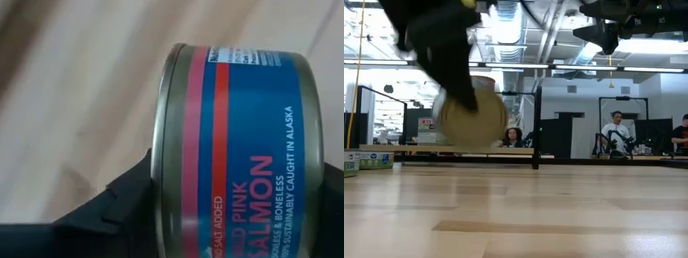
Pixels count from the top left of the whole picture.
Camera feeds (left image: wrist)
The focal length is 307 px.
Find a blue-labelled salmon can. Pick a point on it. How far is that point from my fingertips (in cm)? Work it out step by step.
Where the fingertips would meet: pixel (226, 165), depth ≈ 11.0 cm
Blue-labelled salmon can: pixel (238, 165), depth ≈ 7.9 cm
Forward = object depth − fingertip depth = 7.9 − 11.0 = -3.1 cm
Right of the fingertips ≈ 0.0 cm
Down from the fingertips ≈ -0.5 cm
Straight-line distance = √(forward² + right² + down²) = √((-3.1)² + 0.0² + (-0.5)²) = 3.1 cm
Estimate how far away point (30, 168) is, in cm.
22.8
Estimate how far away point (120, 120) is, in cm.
21.0
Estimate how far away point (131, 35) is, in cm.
22.5
